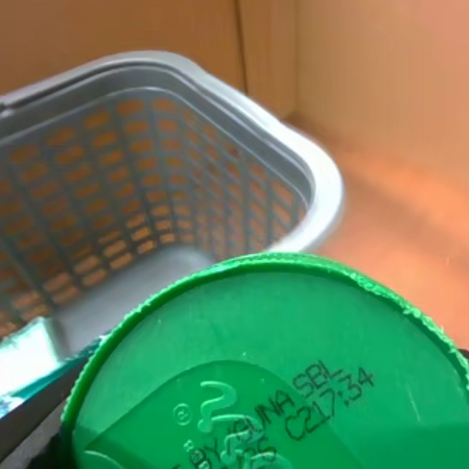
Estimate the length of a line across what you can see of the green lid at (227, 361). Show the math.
Actual size: about 5.9 cm
Opposite edges: (89, 361), (466, 361)
Size in pixels = 466 - 89 = 377 px
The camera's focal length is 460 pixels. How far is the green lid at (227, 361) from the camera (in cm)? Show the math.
Depth = focal length * actual size / size in pixels = 460 * 5.9 / 377 = 7.2 cm
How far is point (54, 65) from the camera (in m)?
0.485
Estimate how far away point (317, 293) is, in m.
0.073
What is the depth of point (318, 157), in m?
0.335
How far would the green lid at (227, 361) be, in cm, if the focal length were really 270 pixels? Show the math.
Depth = focal length * actual size / size in pixels = 270 * 5.9 / 377 = 4.2 cm
